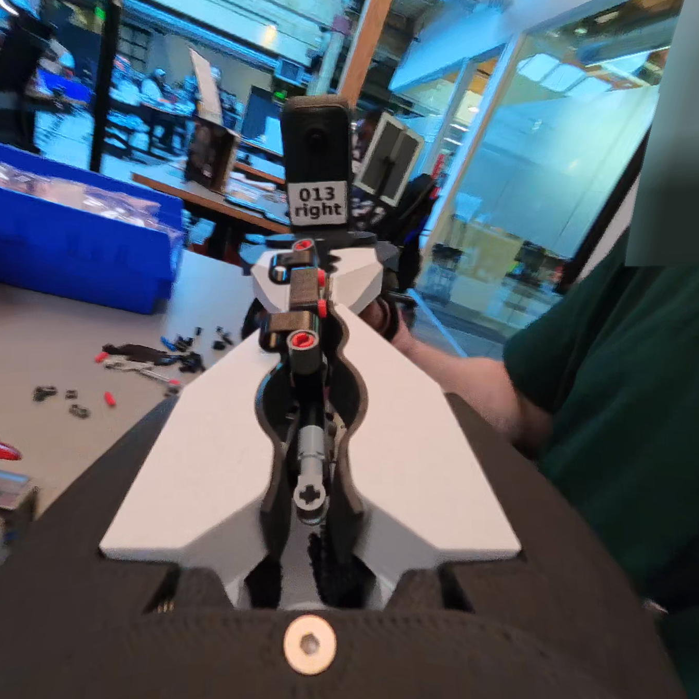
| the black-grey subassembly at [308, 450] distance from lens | 9.9 centimeters |
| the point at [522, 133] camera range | 386.1 centimeters |
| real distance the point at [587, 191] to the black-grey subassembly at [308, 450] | 356.5 centimeters |
